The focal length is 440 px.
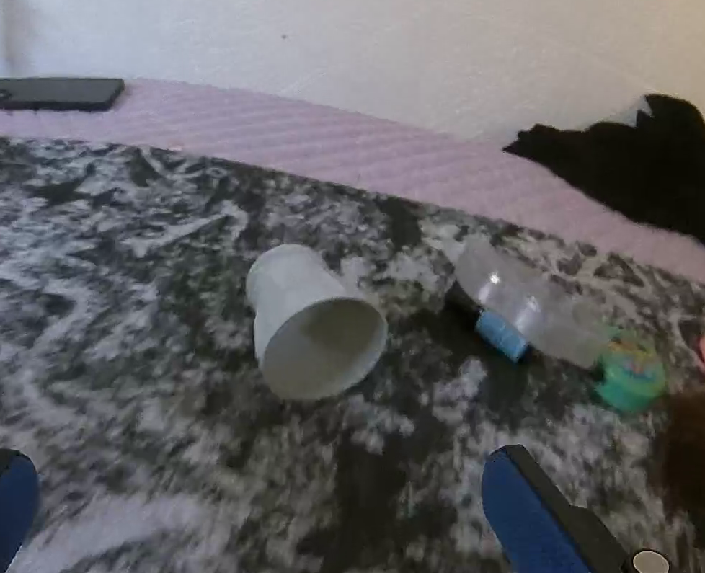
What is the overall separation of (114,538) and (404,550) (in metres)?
0.11

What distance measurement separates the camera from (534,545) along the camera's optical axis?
0.280 ft

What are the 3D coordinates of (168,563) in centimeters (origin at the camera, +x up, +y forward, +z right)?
(-9.7, 14.0, -5.9)

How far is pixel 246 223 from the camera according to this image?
29.0cm

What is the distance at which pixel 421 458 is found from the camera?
0.671ft

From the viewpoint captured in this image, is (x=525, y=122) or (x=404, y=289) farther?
(x=525, y=122)

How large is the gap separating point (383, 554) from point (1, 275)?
22.9 cm

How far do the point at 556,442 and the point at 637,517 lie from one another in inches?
2.50

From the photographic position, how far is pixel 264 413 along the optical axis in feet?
0.65

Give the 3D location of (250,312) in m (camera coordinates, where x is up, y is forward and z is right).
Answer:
(-0.013, 0.238, -0.050)

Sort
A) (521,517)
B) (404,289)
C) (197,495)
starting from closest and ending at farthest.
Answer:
(521,517) < (197,495) < (404,289)

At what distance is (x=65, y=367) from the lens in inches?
7.24

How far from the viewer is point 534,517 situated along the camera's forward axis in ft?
0.29

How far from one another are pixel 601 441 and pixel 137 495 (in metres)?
0.23

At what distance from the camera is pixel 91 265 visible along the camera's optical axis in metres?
0.23

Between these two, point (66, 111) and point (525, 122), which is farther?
point (525, 122)

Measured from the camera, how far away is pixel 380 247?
30.5 centimetres

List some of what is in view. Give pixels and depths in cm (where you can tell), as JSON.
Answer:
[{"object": "green round tin", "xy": [630, 372], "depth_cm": 25.5}, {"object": "clear plastic container", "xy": [528, 303]}, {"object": "black phone", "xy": [45, 94]}, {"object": "white paper cup", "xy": [316, 324]}]
